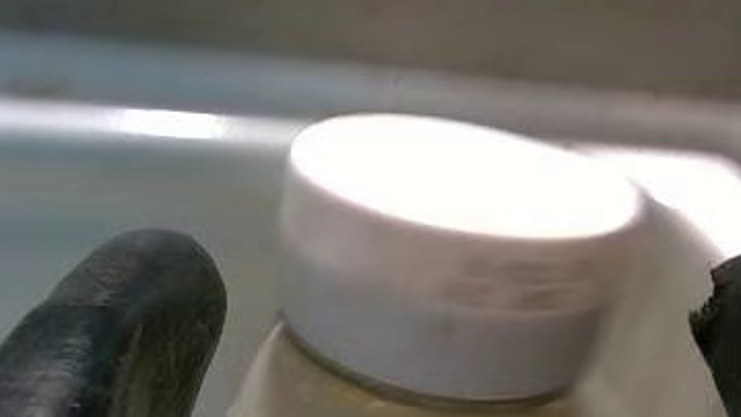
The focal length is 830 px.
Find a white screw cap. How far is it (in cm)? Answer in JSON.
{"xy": [453, 250], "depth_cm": 8.3}
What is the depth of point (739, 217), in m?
0.12
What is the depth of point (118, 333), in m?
0.07
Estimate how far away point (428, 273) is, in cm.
8.4
